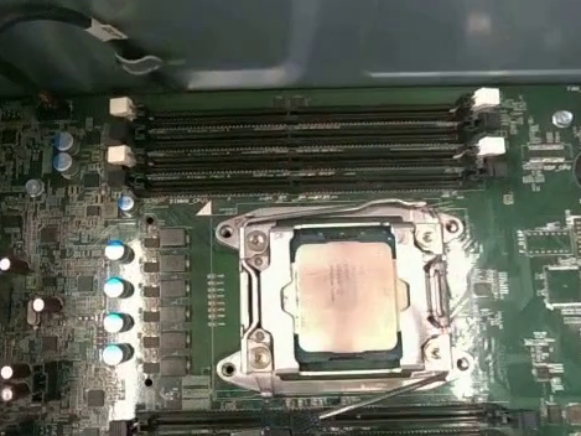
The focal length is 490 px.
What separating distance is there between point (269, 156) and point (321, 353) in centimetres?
8.5

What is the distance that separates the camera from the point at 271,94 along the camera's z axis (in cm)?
22.0

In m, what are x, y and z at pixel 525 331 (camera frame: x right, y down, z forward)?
(0.097, 0.047, 0.206)

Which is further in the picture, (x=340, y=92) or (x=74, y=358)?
(x=340, y=92)

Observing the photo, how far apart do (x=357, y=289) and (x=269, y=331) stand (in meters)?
0.04

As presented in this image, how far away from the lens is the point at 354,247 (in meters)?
0.20

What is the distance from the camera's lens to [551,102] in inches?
8.93

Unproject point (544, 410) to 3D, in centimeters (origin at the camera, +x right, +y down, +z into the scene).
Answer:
(10.3, 7.8, 20.0)

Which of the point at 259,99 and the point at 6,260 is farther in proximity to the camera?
the point at 259,99

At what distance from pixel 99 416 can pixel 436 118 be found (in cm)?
18.8

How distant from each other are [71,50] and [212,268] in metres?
0.10

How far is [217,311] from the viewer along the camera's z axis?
7.87 inches

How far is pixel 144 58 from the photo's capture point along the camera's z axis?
0.19m

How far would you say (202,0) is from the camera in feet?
0.54

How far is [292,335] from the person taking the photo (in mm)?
194

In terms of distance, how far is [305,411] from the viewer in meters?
0.19
